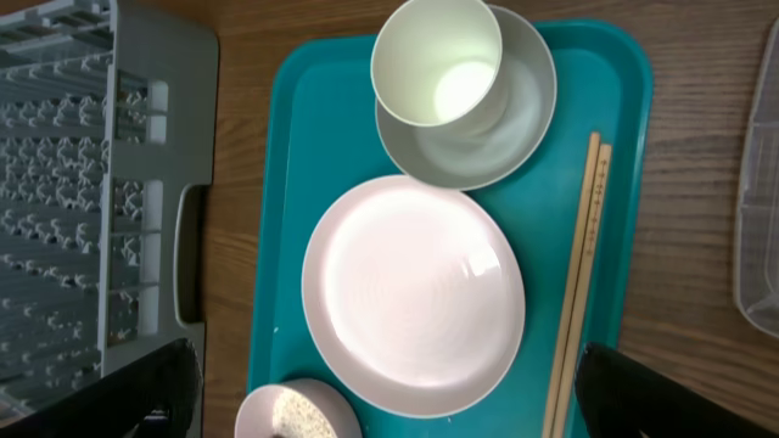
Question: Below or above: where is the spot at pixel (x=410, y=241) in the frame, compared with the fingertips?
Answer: Above.

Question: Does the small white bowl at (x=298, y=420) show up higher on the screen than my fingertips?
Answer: No.

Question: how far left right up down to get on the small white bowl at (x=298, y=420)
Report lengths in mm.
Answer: Left by 82 millimeters, down by 250 millimeters.

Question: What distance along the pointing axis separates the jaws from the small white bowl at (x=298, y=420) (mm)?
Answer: About 180 millimeters.

